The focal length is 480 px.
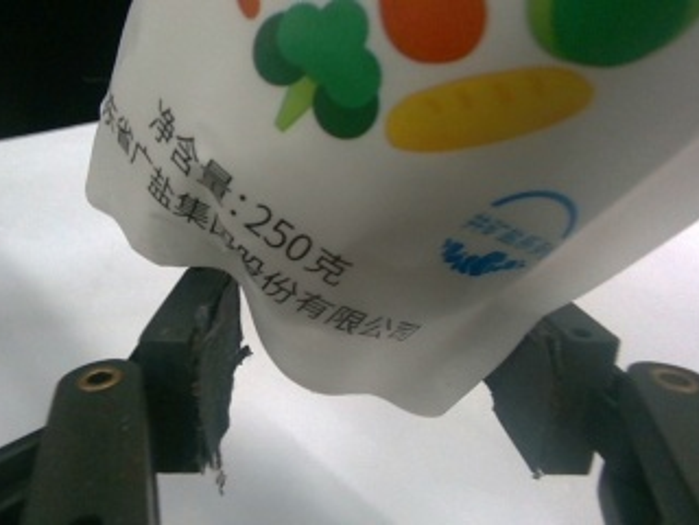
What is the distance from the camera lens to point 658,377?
0.228ft

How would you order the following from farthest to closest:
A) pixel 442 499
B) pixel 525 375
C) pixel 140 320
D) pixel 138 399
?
pixel 140 320, pixel 442 499, pixel 525 375, pixel 138 399

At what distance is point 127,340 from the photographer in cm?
17.8

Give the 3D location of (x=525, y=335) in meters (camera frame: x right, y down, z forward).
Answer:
(0.029, 0.012, 0.082)

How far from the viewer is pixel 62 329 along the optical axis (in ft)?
0.591

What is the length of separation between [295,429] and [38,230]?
18.0 centimetres

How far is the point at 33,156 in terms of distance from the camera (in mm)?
306

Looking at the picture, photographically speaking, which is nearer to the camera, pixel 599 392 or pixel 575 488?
pixel 599 392

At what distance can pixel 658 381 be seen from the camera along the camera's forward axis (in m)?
0.069

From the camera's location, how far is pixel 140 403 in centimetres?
6.1

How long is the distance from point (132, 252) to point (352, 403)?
0.134 m

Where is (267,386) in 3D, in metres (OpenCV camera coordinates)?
(-0.029, 0.044, 0.167)

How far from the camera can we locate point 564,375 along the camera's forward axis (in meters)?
0.075

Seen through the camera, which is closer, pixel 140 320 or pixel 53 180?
pixel 140 320

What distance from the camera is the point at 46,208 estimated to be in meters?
0.253

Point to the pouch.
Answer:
(418, 165)
